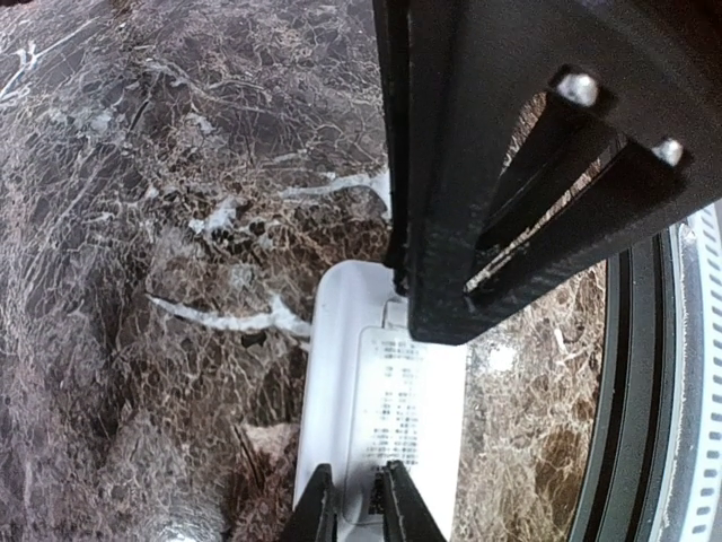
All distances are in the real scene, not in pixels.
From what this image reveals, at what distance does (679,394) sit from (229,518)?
0.212 metres

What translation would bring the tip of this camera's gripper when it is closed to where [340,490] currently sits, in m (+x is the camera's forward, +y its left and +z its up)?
(0.000, 0.005, -0.004)

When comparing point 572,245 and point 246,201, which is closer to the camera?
point 572,245

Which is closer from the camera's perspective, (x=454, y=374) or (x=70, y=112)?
(x=454, y=374)

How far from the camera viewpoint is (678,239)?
17.2 cm

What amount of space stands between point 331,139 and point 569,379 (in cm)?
14.0

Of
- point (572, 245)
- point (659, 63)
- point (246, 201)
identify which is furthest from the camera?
point (246, 201)

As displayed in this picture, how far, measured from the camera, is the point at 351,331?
0.359ft

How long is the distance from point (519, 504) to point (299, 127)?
174 millimetres

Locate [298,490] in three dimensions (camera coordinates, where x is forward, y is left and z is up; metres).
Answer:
(0.102, 0.016, -0.065)

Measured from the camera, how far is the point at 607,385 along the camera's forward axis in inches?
5.48

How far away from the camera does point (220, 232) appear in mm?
134

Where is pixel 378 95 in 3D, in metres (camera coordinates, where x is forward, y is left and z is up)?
(0.167, -0.013, 0.082)

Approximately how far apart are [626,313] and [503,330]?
7.5 centimetres

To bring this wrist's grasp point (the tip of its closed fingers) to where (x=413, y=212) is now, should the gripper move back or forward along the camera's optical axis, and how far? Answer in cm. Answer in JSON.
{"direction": "back", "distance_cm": 2.9}

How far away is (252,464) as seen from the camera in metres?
0.110

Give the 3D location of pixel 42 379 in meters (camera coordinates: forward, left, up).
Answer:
(0.104, 0.111, -0.038)

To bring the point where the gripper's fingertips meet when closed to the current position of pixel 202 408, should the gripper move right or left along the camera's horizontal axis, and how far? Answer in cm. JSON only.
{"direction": "left", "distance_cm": 5.0}

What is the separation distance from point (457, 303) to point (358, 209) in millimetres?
77

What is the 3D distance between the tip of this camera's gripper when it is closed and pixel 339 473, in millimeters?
6

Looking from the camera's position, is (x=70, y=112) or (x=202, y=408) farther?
(x=70, y=112)

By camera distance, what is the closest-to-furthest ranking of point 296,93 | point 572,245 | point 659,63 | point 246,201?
point 659,63, point 572,245, point 246,201, point 296,93

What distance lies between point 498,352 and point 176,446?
0.387ft

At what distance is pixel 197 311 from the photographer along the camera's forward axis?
0.123 metres

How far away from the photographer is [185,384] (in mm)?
115

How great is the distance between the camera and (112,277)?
0.121 meters

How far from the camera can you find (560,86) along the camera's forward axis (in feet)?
0.126
